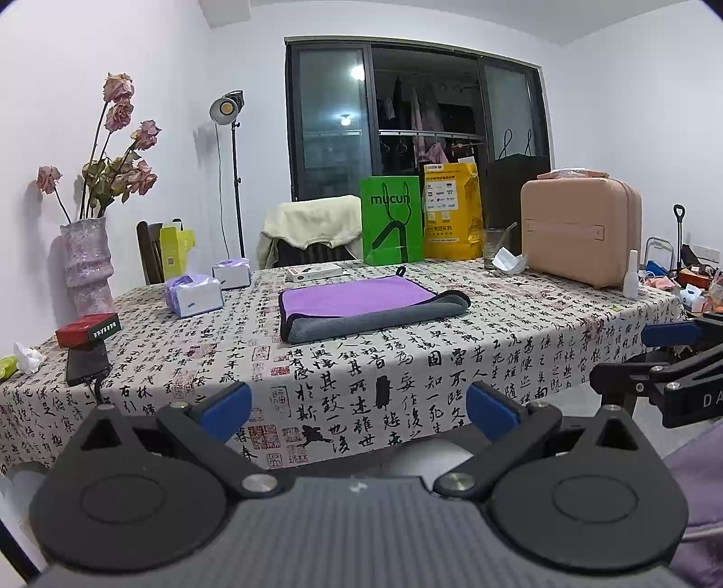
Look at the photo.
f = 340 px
counter position in the image ... column 533, row 326
point column 478, row 224 distance to camera ... 1025 mm
